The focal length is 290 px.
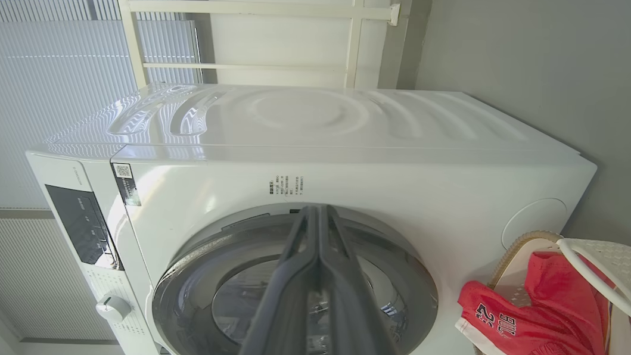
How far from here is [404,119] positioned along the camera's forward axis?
0.527 meters

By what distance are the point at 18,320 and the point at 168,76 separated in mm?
1811

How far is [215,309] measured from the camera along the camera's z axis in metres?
0.488

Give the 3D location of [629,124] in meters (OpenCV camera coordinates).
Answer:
(0.408, -0.068, 0.366)

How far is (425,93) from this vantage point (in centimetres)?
69.3

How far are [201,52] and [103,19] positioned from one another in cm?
34.1

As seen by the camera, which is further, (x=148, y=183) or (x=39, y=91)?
(x=39, y=91)

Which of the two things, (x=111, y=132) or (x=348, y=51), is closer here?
(x=111, y=132)

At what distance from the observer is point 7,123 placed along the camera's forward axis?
1.071m

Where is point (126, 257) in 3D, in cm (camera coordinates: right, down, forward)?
(-29.2, 12.3, 44.3)

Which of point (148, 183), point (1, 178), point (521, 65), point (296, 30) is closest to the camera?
point (148, 183)

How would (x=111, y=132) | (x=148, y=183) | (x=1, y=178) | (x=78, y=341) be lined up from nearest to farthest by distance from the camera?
(x=148, y=183)
(x=111, y=132)
(x=1, y=178)
(x=78, y=341)

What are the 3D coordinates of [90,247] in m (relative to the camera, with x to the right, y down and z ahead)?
(-0.350, 0.109, 0.441)

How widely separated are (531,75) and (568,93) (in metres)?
0.089

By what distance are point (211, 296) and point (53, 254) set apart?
147.8 centimetres

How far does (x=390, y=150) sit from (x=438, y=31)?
600mm

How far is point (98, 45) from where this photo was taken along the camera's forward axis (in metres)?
0.971

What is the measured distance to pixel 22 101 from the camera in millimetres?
1036

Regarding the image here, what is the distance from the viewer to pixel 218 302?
18.81 inches

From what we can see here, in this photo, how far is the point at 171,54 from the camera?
0.996 meters

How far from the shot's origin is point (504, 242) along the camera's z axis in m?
0.451

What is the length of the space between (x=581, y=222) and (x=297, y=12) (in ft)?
2.924

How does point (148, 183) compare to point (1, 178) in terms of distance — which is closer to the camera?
point (148, 183)
